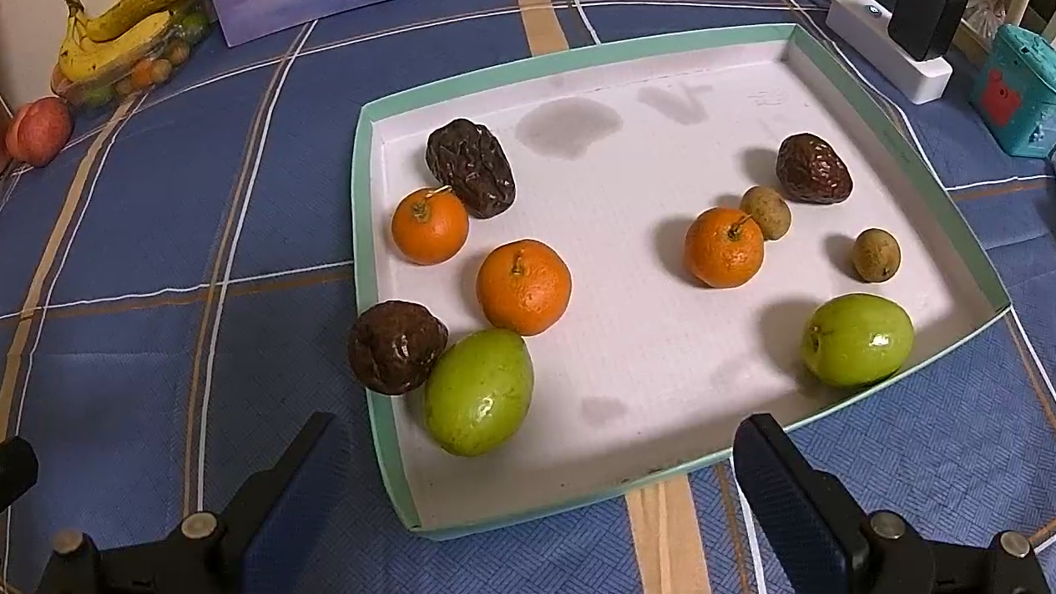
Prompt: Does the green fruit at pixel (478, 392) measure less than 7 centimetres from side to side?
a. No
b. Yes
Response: b

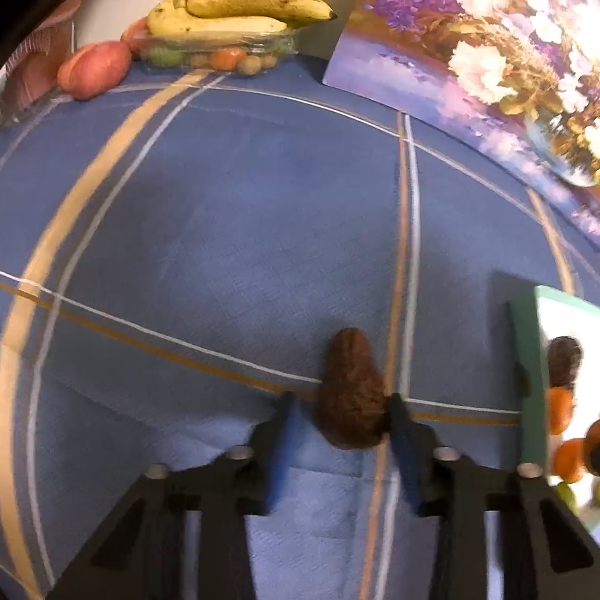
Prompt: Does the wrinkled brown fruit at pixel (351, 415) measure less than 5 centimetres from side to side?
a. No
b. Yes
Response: b

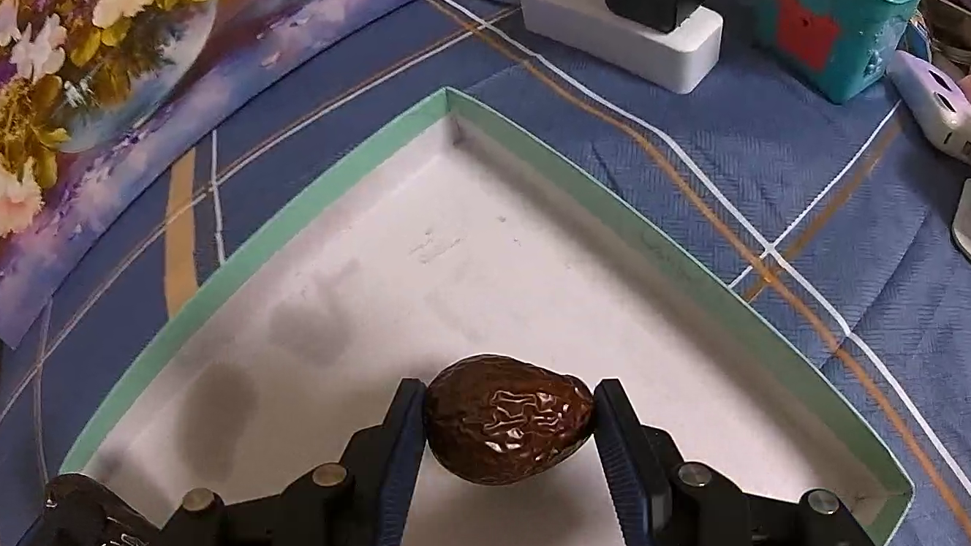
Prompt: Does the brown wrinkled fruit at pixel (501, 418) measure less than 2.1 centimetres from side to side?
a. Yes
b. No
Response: b

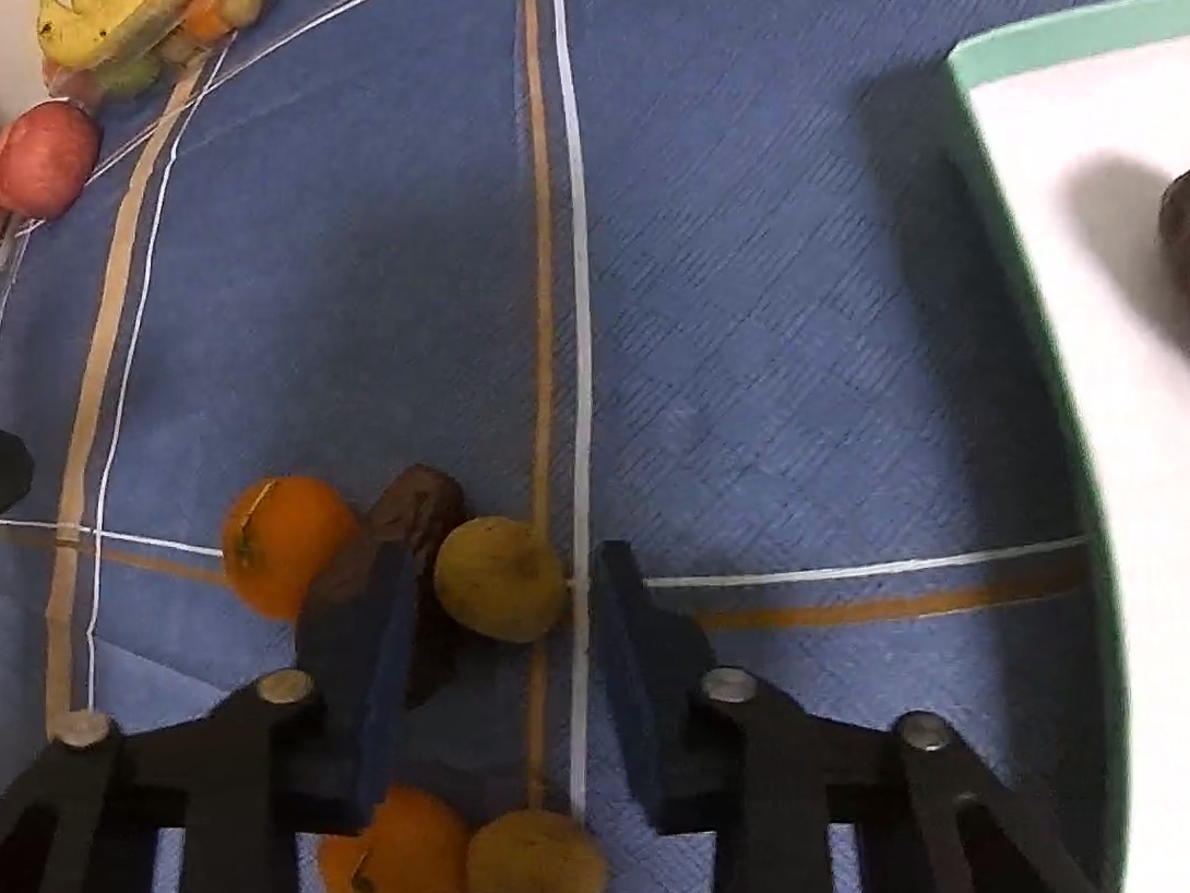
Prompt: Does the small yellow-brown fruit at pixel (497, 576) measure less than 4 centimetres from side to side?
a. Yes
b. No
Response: a

